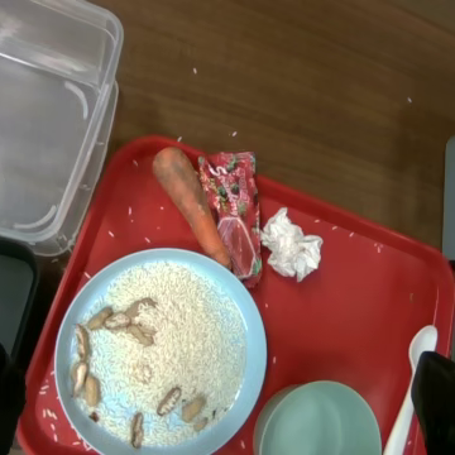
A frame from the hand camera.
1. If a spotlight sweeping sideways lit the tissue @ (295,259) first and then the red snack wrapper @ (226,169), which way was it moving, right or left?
left
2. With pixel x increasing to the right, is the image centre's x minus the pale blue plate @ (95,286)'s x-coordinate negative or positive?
positive
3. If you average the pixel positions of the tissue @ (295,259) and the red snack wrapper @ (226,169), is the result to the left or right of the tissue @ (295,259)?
left
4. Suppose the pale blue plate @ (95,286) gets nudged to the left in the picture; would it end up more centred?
no
